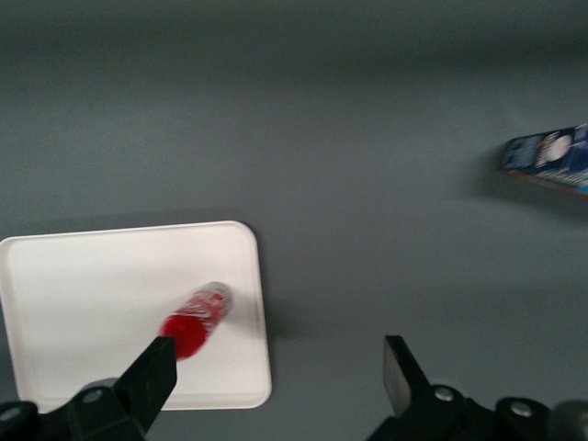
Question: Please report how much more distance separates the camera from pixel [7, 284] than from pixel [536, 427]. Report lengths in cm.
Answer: 41.5 cm

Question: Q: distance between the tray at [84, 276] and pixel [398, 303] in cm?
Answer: 43.1 cm

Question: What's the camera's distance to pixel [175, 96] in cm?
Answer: 45.0 cm

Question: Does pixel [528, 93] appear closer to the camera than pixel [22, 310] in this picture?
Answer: yes

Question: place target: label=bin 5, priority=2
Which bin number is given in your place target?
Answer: Bin 5

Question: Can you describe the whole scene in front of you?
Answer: A white tray with rounded corners sits on a plain grey surface, and a red item with a pale end lies on it. A dark blue printed box is partly in view at the right edge. Two black gripper fingers reach in from the bottom.

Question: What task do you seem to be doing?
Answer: Sorting items onto a tray, perhaps

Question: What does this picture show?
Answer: A red and white bottle-like item lies on a white tray on a grey surface, with a dark blue box off to the right and black gripper fingers at the bottom.

